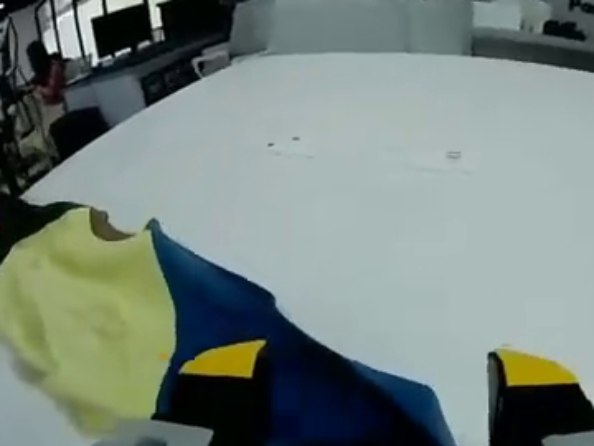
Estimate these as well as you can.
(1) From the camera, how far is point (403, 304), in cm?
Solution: 21.7
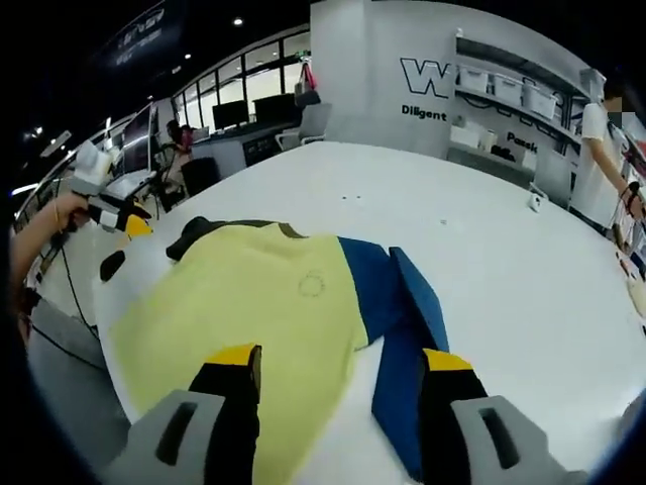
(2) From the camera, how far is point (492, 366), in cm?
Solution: 17.6
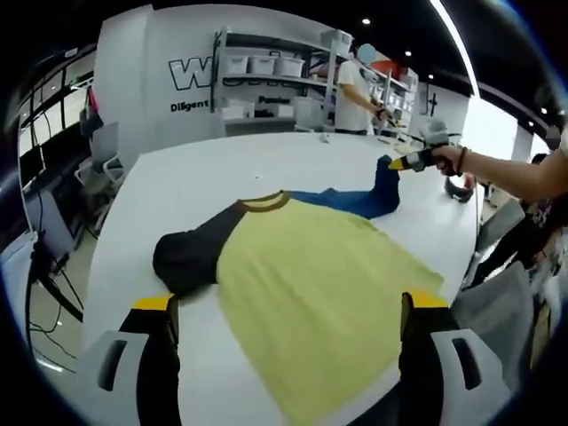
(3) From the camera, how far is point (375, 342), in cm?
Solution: 19.2
